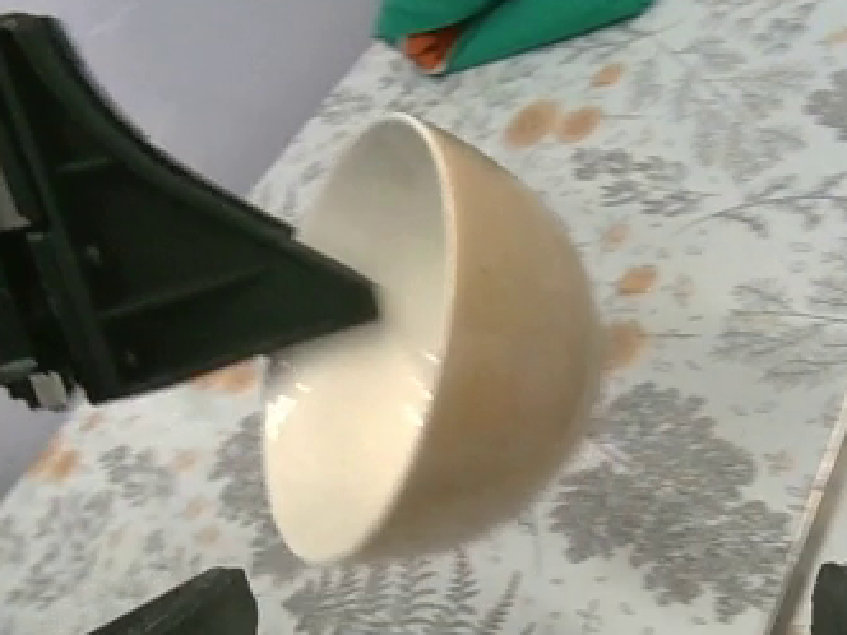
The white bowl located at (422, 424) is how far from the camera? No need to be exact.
206 mm
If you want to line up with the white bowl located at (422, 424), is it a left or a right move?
left
